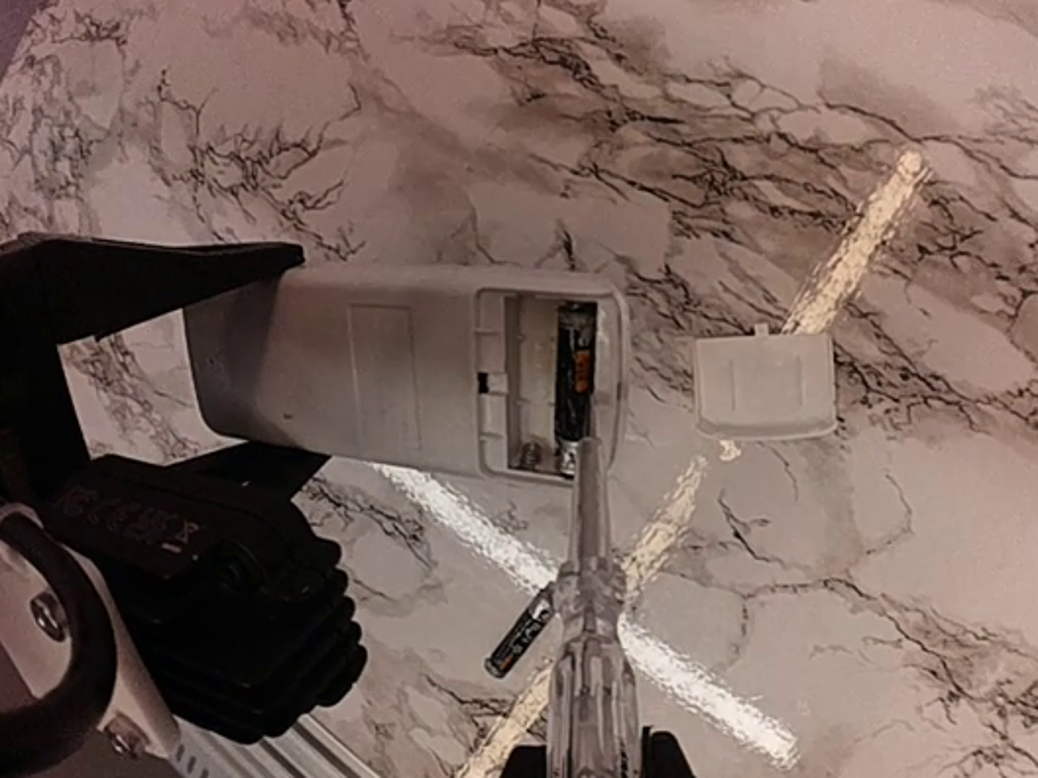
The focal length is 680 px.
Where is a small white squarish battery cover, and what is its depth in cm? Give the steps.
Location: (761, 384)
Edges: (697, 386), (832, 379)
Span in the image = √((832 - 697)² + (386 - 379)²) = 135 px
Actual span ≈ 4.7 cm
Depth = focal length × actual span / span in the image = 680 × 4.7 / 135 = 23.7 cm
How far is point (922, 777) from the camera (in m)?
0.218
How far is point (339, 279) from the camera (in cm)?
16.3
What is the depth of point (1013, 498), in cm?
20.5
